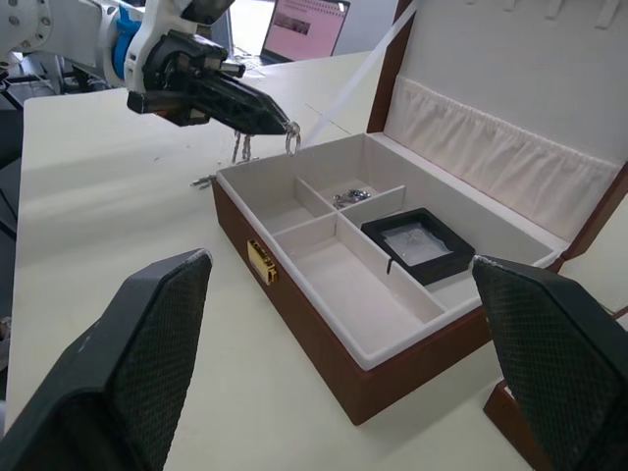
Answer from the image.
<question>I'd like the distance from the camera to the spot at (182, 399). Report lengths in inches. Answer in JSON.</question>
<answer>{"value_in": 3.1}</answer>
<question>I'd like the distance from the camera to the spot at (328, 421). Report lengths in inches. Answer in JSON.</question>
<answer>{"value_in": 8.8}</answer>
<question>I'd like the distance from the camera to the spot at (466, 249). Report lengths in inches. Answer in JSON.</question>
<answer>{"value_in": 12.1}</answer>
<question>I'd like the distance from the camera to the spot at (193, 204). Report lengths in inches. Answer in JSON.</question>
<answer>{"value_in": 15.5}</answer>
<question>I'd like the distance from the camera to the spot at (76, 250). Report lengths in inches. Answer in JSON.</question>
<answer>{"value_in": 13.3}</answer>
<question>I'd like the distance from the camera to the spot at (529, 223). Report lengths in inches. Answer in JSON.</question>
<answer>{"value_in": 11.4}</answer>
